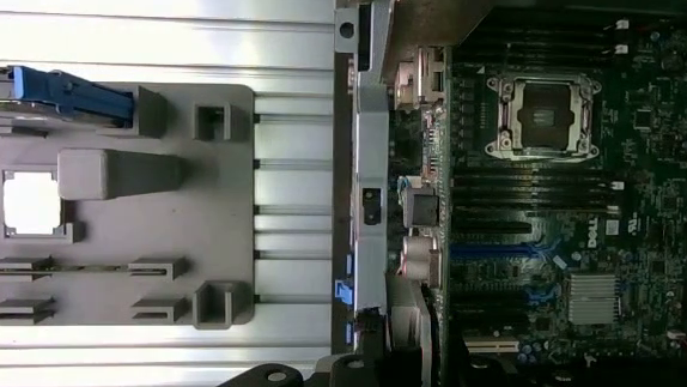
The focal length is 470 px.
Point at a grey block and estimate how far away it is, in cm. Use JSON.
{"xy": [91, 174], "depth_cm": 26.0}
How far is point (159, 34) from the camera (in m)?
0.396
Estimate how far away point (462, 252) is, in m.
0.403
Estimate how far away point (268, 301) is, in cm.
41.6
